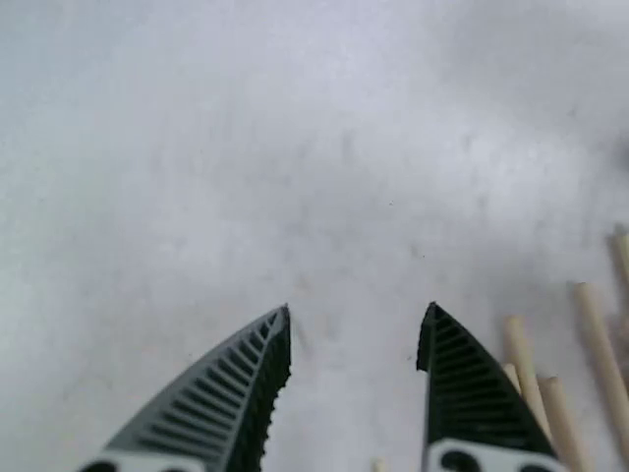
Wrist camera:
- lens-to-spot at x=141, y=27 distance: 251 mm.
- lens-to-spot at x=120, y=142 distance: 226 mm.
- lens-to-spot at x=48, y=240 distance: 212 mm.
- lens-to-spot at x=574, y=170 distance: 188 mm.
- lens-to-spot at x=604, y=76 distance: 200 mm.
